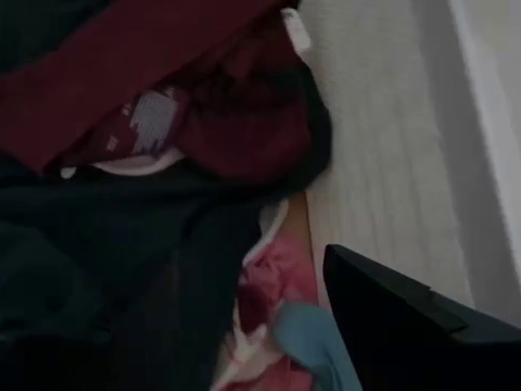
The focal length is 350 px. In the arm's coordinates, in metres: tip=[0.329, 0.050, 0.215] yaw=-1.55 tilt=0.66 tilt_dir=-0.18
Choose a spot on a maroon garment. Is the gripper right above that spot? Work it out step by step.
Maroon garment: pixel (194, 47)
Where the gripper would land: (198, 281)
Gap right in the picture ≈ -0.012 m
Gap up in the picture ≈ 0.144 m
Picture right, in the arm's axes = (cos(yaw), sin(yaw)) = (cos(-1.55), sin(-1.55)) = (0.021, -1.000)
Picture up, in the arm's axes = (-sin(yaw), cos(yaw)) = (1.000, 0.021)
Move = gap right × picture right + gap up × picture up = -0.012 × (0.021, -1.000) + 0.144 × (1.000, 0.021) = (0.144, 0.015) m
New position = tip + move = (0.329, 0.050) + (0.144, 0.015) = (0.473, 0.065) m
Distance to move = √(0.144² + 0.015²) = 0.145 m
Lined up (within 0.02 m)? 0.145 ≥ 0.02, so no
